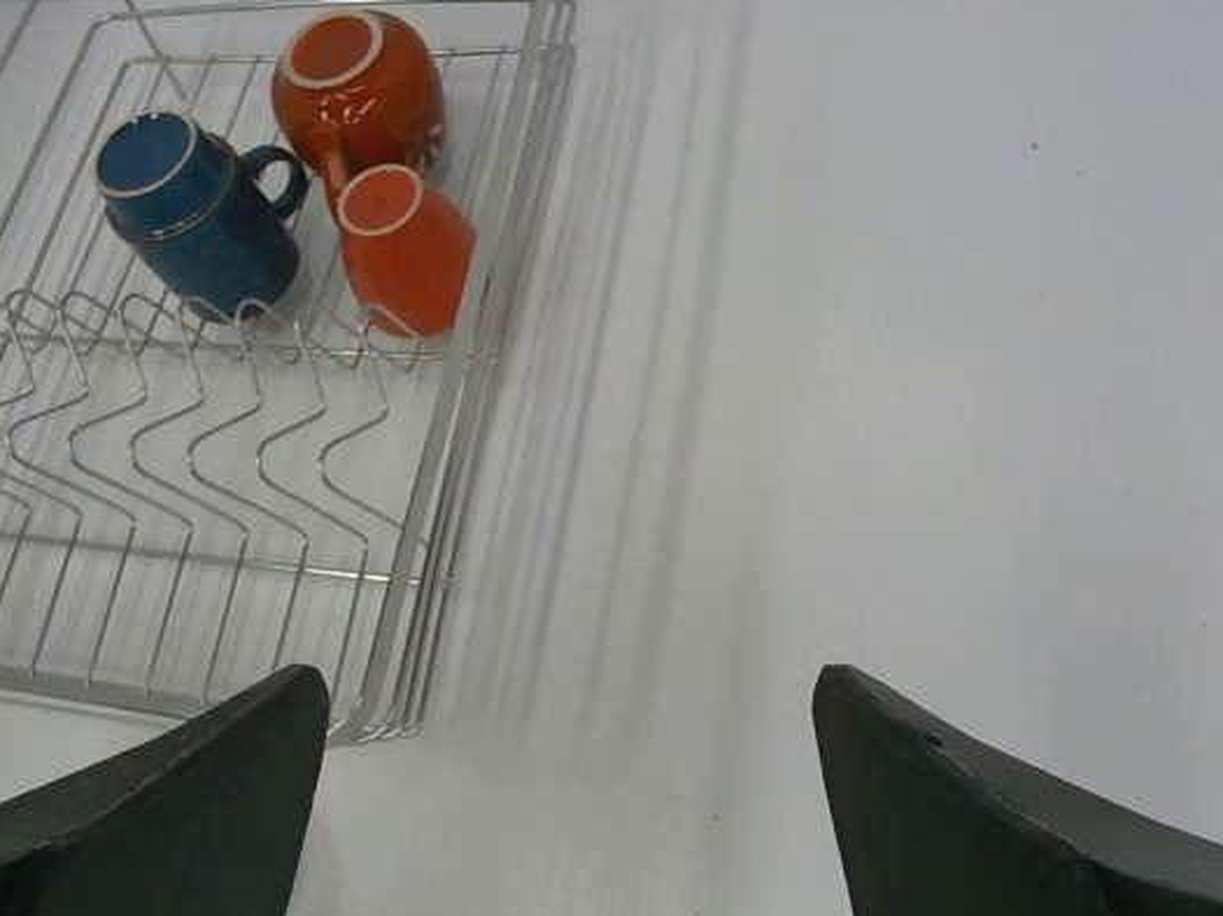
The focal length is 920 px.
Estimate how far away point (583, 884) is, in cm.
35.9
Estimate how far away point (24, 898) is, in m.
0.069
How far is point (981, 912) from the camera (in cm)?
8.8
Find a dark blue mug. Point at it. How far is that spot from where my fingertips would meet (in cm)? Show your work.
Where the fingertips would meet: at (568, 684), depth ≈ 14.9 cm
Dark blue mug: at (185, 201), depth ≈ 38.8 cm
Forward = object depth - fingertip depth = 38.8 - 14.9 = 23.9 cm
Right of the fingertips ≈ -17.0 cm
Down from the fingertips ≈ -17.4 cm
Distance = √(forward² + right² + down²) = √(23.9² + (-17.0)² + (-17.4)²) = 34.1 cm
